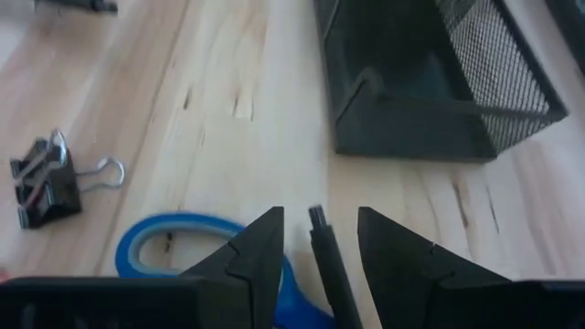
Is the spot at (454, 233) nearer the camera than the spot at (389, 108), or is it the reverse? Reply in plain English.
That's the spot at (389, 108).
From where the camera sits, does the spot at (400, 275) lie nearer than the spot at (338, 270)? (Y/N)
Y
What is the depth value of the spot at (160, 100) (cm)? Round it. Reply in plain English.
Approximately 16 cm.
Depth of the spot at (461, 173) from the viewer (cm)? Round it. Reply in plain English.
About 18 cm from the camera.
